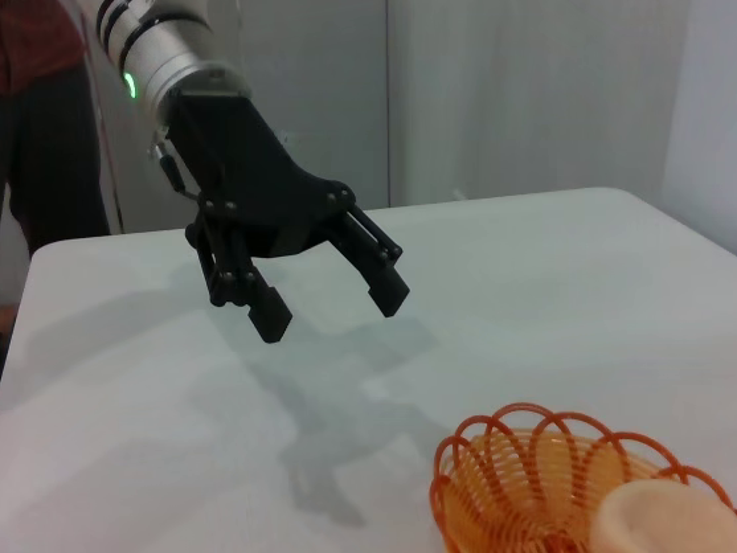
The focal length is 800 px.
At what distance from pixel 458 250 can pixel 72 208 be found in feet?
2.588

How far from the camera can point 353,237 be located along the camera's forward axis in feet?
1.376

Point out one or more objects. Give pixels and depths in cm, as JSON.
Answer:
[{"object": "pastry", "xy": [667, 541], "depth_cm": 34.0}, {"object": "basket", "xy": [506, 502], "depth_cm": 40.3}]

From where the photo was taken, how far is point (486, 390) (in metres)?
0.533

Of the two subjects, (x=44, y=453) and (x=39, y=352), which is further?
(x=39, y=352)

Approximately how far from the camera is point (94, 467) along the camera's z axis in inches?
18.08

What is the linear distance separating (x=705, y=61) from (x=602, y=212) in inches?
6.72

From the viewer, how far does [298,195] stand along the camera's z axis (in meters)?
0.396

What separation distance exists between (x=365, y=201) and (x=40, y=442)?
167.7 cm

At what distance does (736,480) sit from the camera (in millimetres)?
457

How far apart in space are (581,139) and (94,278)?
0.752 m

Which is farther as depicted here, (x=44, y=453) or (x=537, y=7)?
(x=537, y=7)

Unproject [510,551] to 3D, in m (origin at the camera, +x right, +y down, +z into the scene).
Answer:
(0.068, 0.132, 0.383)

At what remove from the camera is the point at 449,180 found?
1.727 metres

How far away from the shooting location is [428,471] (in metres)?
0.460

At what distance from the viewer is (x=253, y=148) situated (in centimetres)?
40.0

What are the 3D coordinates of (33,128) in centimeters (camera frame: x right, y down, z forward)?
(-48.5, -21.4, 118.6)

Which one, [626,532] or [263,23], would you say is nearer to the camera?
[626,532]
